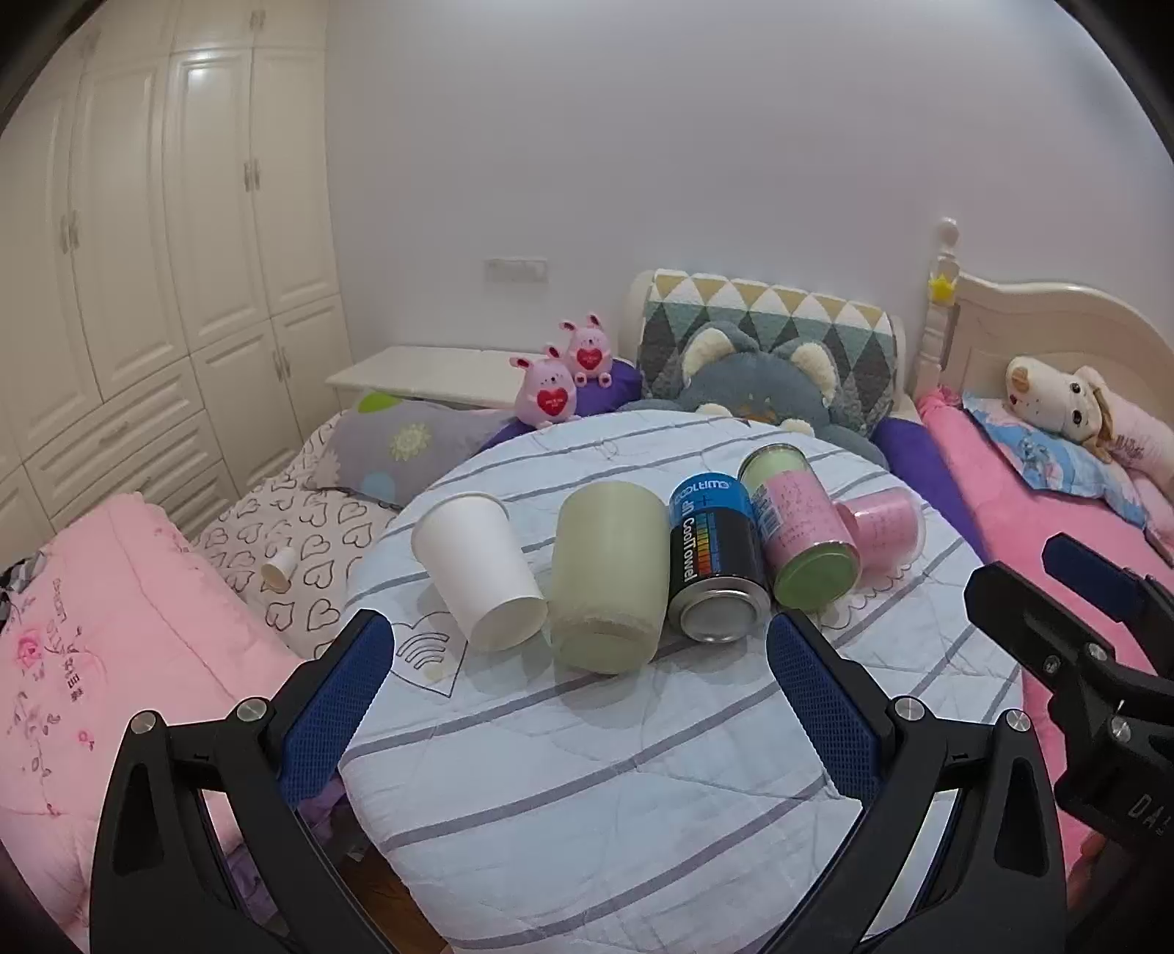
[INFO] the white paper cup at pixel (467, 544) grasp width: 0.057 m
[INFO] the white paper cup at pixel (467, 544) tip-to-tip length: 0.102 m
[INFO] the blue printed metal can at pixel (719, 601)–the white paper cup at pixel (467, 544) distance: 0.154 m
